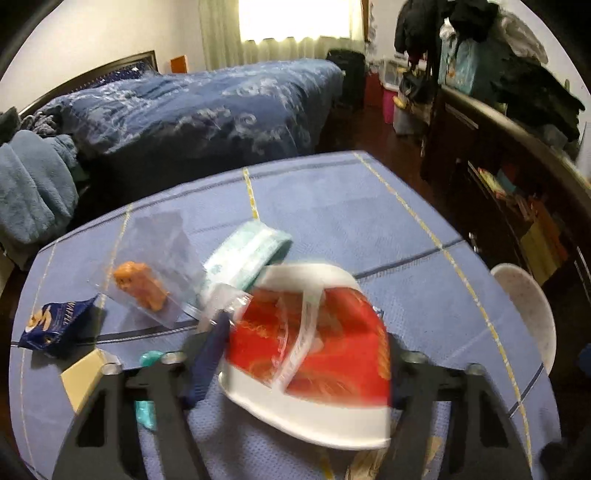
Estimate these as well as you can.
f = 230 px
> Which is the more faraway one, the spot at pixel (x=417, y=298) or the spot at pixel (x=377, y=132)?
spot at pixel (x=377, y=132)
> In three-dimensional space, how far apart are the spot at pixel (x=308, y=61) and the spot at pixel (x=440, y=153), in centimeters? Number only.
99.4
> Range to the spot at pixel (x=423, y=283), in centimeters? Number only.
15.6
